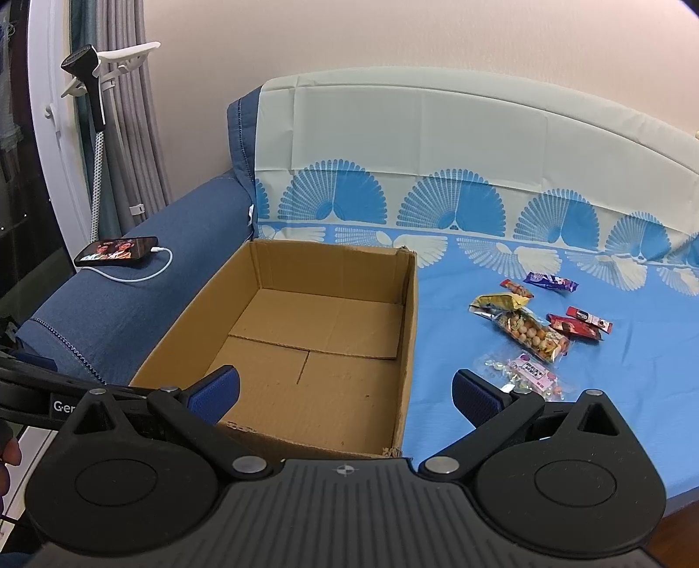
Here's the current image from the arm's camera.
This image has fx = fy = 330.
Camera-to-spot at pixel column 390, row 184 range in inches? Reply in plain English.
Answer:
Somewhere near 29.4 in.
farther from camera: the spot at pixel column 458, row 42 than the spot at pixel column 119, row 269?
Answer:
Yes.
How far off is the spot at pixel column 322, row 95 from whoever took this picture in inches? Reply in plain English.
Answer:
Roughly 26.8 in from the viewpoint.
From where this photo was taken, how far away is the spot at pixel column 166, row 368 in inches? Reply in plain English.
Answer:
Looks like 13.4 in.
Camera-to-spot at pixel column 615, row 259 range in inches? Reply in plain English.
Answer:
25.7 in or so.
Work out how far the spot at pixel column 377, row 449 is from the camera's viewpoint. (in inches) Reply in plain English.
Answer:
That's 13.0 in.
